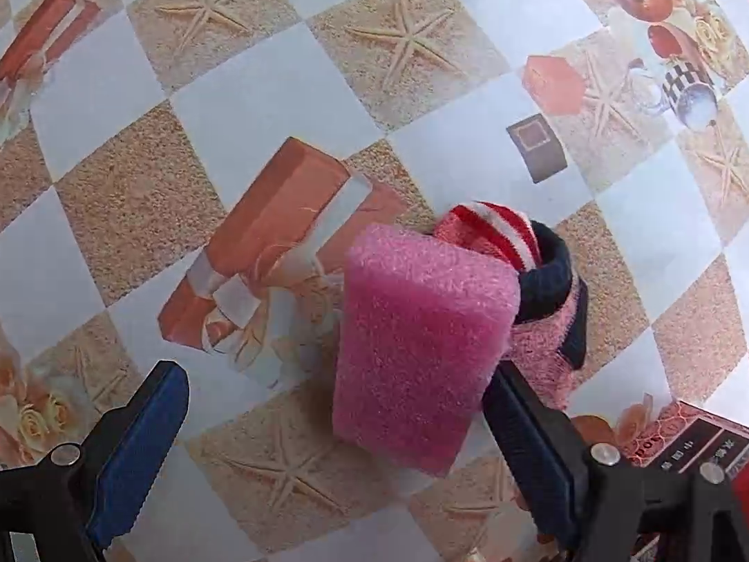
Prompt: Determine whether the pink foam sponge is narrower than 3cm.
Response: no

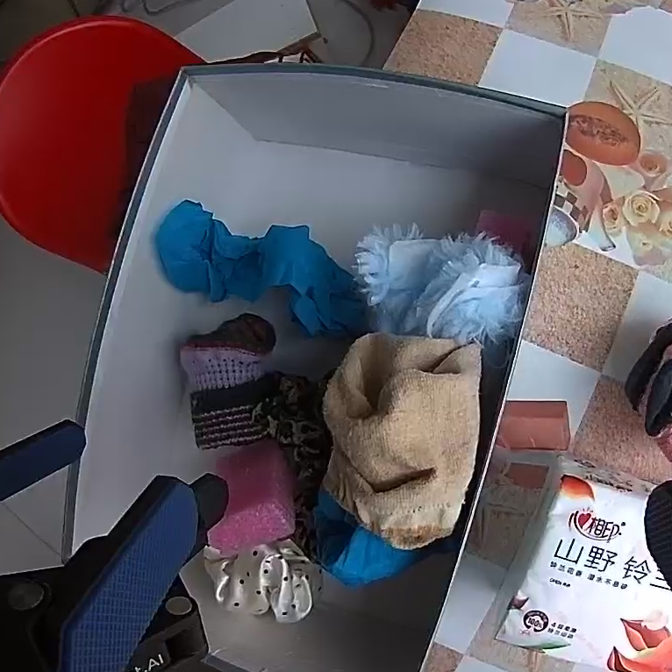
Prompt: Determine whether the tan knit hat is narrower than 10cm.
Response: yes

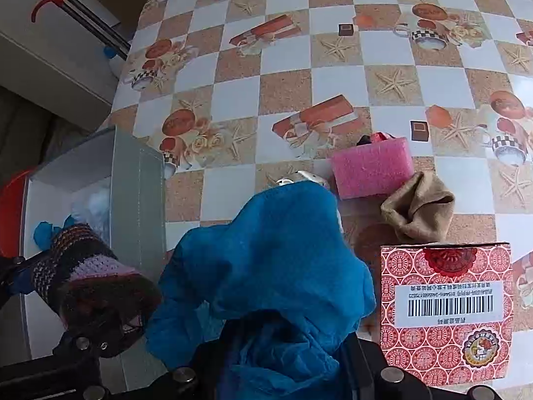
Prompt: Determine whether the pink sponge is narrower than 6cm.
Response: yes

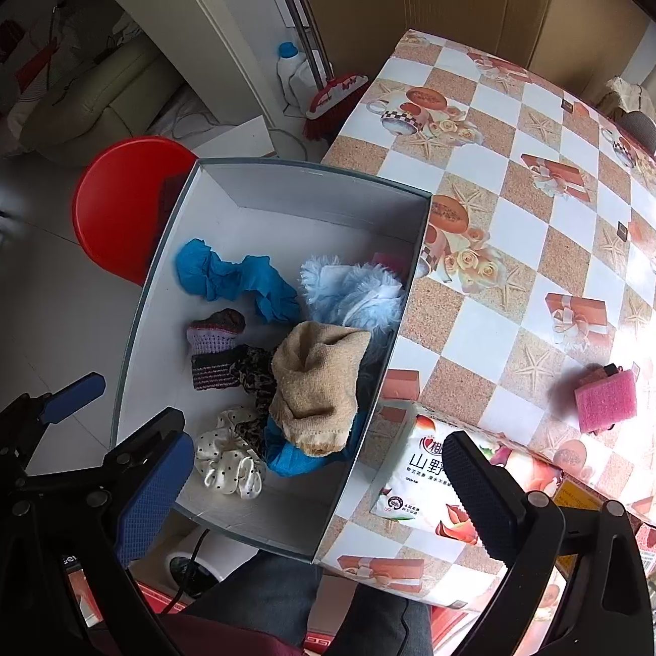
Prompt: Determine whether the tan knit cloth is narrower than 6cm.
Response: yes

